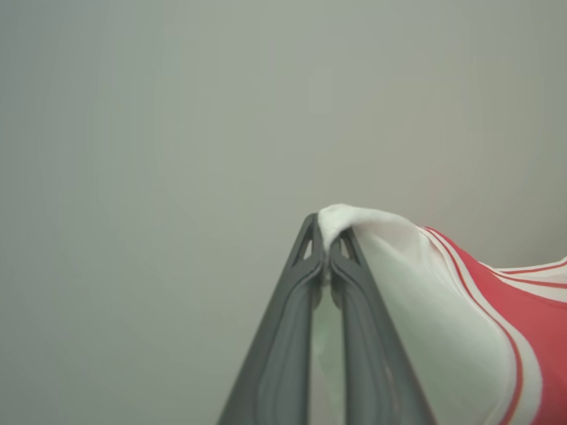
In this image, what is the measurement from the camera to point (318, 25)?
0.377 metres

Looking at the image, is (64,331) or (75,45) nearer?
(75,45)

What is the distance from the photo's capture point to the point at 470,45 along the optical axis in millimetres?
390

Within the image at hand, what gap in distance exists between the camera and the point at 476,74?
399 millimetres

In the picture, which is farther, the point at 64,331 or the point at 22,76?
the point at 64,331

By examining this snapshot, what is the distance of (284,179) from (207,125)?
0.402 ft

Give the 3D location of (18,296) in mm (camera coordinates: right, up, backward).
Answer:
(-351, -112, -407)

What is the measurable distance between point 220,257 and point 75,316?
0.206 meters

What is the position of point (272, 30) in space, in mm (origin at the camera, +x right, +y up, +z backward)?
(-14, 241, -375)

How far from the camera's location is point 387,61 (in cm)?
38.8

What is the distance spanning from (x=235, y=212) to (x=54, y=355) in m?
0.312

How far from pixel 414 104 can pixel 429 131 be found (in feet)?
0.156

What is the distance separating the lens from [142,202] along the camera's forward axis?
0.393 meters

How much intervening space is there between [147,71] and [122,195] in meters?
0.162

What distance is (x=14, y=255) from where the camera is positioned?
1.310ft

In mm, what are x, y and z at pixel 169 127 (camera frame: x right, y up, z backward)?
(-145, 110, -383)

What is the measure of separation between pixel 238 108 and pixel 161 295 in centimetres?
27.4

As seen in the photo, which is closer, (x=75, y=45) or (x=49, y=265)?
(x=75, y=45)

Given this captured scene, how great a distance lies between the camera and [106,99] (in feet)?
1.234

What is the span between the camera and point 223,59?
377 mm

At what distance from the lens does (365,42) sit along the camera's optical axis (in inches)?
15.12
